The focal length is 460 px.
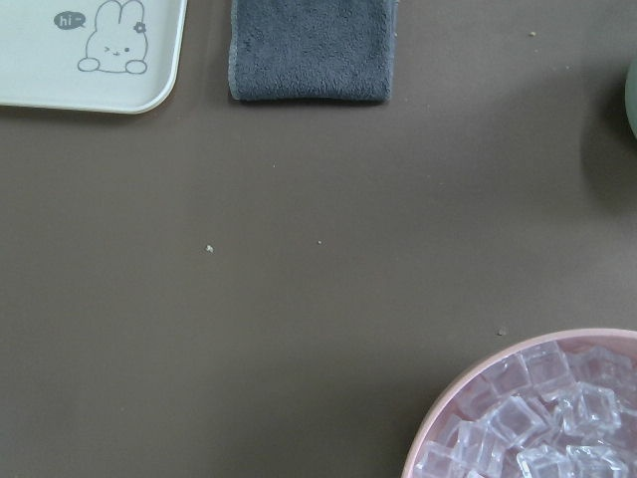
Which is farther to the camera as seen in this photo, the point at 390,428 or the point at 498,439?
the point at 390,428

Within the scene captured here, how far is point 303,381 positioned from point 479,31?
0.291 metres

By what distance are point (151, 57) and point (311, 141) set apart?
0.149 metres

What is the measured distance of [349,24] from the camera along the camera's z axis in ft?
1.132

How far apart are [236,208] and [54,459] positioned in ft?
0.769

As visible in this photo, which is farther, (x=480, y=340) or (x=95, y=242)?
(x=95, y=242)

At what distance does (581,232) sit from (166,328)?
308mm

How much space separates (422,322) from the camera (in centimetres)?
32.7

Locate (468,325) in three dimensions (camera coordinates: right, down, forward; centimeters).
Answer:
(10.4, 6.2, 32.3)

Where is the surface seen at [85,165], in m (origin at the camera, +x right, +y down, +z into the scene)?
(-0.189, -0.058, 0.370)

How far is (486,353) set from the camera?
0.320 metres

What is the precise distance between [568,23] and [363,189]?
194 mm

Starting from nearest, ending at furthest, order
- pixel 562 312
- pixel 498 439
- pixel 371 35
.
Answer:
1. pixel 498 439
2. pixel 562 312
3. pixel 371 35

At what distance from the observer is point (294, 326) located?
0.337 meters

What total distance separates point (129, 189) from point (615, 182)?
360mm

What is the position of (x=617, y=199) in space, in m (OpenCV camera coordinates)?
(0.208, -0.026, 0.321)

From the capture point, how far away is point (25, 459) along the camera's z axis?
34.9cm

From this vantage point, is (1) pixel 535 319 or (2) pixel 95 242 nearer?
(1) pixel 535 319

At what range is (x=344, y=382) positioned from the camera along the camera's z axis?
0.328 metres

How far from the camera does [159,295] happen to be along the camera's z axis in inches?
13.82

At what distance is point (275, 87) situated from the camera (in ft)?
1.129

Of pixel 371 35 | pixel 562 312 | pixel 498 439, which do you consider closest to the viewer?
pixel 498 439

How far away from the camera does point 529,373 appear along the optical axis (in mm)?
255
